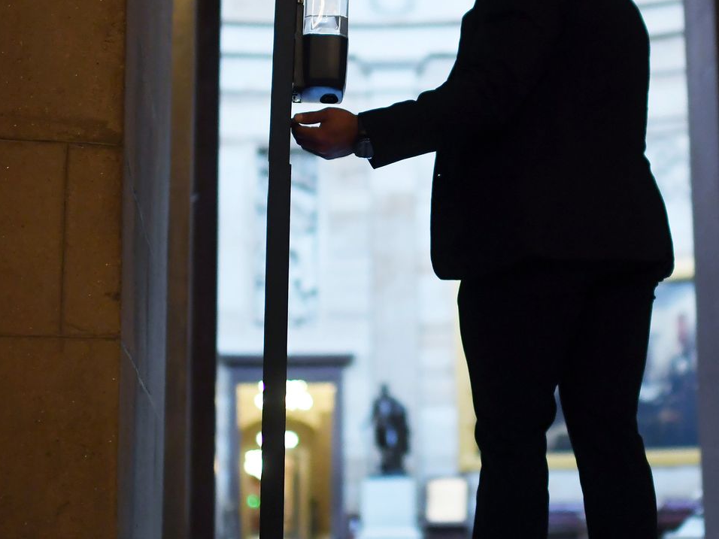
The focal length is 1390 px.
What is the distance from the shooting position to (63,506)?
90.4 inches

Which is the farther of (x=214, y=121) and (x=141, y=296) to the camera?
(x=214, y=121)

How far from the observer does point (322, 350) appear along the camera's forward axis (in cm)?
2409

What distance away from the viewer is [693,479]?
1960 centimetres

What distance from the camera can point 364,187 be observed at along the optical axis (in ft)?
81.1

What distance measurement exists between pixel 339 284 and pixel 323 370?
1599 millimetres

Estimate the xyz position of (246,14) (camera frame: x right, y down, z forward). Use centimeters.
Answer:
(-188, -428, 2359)

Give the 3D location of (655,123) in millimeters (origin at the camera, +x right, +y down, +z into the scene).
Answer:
(4923, -2434, 22822)

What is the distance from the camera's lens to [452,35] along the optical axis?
24.2 meters

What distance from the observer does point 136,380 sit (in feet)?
8.82

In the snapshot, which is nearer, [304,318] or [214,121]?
[214,121]

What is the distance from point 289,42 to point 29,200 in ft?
1.74

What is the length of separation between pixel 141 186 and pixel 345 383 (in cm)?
2118

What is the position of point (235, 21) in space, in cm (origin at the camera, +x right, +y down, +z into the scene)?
(-206, -415, 2354)

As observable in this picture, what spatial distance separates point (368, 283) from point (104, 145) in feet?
72.3

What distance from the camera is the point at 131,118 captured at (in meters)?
2.61

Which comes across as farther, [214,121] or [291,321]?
[291,321]

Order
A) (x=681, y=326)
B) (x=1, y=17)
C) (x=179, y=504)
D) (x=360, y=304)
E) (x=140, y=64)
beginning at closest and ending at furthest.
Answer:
1. (x=1, y=17)
2. (x=140, y=64)
3. (x=179, y=504)
4. (x=681, y=326)
5. (x=360, y=304)

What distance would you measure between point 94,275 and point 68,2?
1.55 feet

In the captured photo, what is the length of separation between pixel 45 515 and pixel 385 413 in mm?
20308

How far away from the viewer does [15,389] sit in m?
2.30

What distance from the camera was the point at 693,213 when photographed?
635 centimetres

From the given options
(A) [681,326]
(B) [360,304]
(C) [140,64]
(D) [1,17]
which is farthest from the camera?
(B) [360,304]
